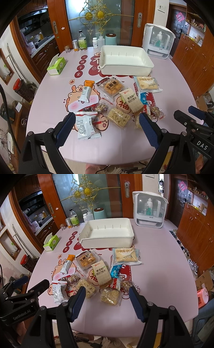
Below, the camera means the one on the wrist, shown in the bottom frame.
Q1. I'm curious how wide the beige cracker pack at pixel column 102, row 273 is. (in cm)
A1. ~5.9 cm

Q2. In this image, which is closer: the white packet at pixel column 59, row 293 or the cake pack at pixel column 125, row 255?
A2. the white packet

